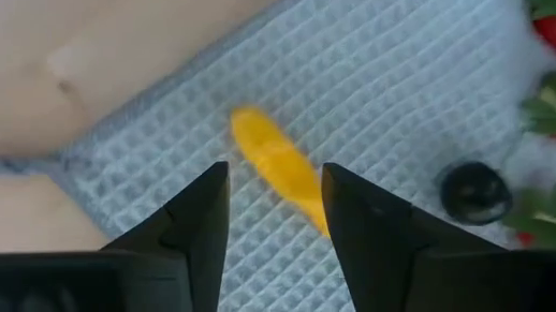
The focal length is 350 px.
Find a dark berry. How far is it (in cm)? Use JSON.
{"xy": [473, 190], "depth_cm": 13.6}
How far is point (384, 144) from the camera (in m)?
0.140
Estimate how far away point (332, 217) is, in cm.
9.5
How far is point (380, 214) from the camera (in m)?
0.070
